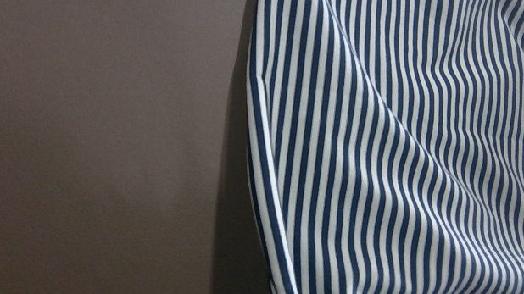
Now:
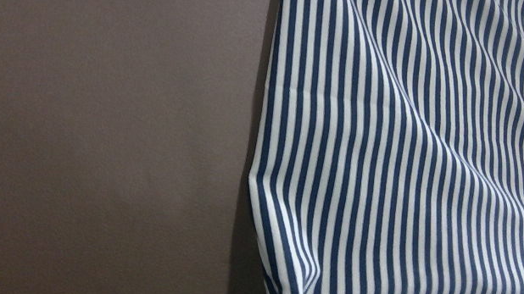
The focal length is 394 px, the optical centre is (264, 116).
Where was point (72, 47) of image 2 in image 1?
[70, 48]
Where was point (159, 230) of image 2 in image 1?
[155, 224]
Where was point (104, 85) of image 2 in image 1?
[102, 85]
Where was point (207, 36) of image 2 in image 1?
[201, 37]
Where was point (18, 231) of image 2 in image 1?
[18, 226]
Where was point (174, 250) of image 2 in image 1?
[169, 244]
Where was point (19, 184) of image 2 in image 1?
[20, 180]
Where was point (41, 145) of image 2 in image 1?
[40, 142]
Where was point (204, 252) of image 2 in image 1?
[198, 246]
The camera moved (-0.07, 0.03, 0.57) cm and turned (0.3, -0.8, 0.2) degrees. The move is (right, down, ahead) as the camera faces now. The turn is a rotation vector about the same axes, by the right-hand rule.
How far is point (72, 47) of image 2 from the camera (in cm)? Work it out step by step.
In image 1: (70, 48)
Lens distortion: small
Corrected for the turn = (70, 48) rotated by (-0.3, 0.8, -0.2) degrees = (77, 51)
Shift in x = 77 − 72 = 5 px, too small to triangulate
Depth ≈ 14.5 cm
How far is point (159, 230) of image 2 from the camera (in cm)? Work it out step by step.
In image 1: (155, 224)
Lens distortion: small
Corrected for the turn = (155, 224) rotated by (-0.3, 0.8, -0.2) degrees = (161, 226)
Shift in y = 226 − 230 = -4 px, too small to triangulate
Depth ≈ 14.8 cm
